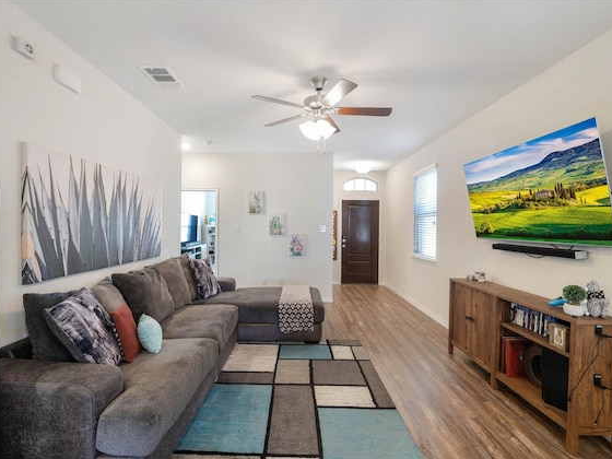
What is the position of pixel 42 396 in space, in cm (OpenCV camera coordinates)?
(-122, 77, 136)

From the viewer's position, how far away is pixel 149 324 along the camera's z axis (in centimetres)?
210

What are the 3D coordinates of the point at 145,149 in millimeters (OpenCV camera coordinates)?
(-1789, -895, 3351)

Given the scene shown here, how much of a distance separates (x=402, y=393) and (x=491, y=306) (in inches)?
43.0

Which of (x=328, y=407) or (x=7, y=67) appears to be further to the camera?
(x=328, y=407)

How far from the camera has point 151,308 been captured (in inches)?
98.3

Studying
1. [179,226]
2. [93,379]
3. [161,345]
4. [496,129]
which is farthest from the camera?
[179,226]

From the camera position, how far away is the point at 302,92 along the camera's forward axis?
2.95 meters

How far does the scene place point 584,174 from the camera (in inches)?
83.1

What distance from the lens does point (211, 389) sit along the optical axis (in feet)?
8.21

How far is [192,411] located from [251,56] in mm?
2537

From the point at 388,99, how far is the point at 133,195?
109 inches

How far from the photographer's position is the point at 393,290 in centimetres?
680

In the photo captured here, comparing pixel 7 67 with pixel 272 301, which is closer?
pixel 7 67

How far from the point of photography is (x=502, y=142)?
3.21 meters

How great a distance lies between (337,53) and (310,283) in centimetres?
393

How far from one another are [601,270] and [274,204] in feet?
13.8

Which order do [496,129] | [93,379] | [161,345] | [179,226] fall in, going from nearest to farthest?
[93,379] → [161,345] → [496,129] → [179,226]

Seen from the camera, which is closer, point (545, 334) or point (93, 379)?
point (93, 379)

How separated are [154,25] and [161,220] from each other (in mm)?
2305

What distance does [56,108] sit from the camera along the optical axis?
6.79 ft

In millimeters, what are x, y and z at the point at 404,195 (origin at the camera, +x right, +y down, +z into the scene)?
(1920, -673, 6140)

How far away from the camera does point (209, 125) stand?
3.92 meters
